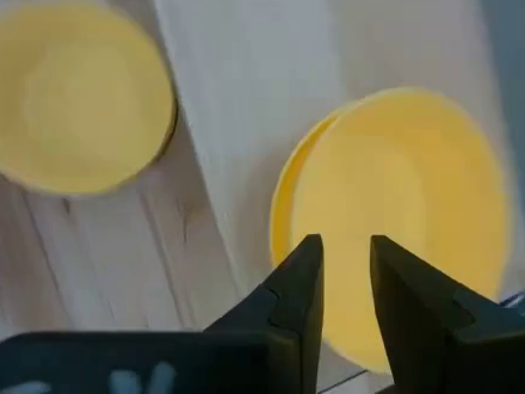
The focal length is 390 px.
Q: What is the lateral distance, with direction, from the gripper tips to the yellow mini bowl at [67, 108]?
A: 0.184 meters left
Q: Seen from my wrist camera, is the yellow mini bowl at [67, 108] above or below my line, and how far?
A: 0.008 meters up
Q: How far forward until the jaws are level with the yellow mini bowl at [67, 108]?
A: 0.179 meters
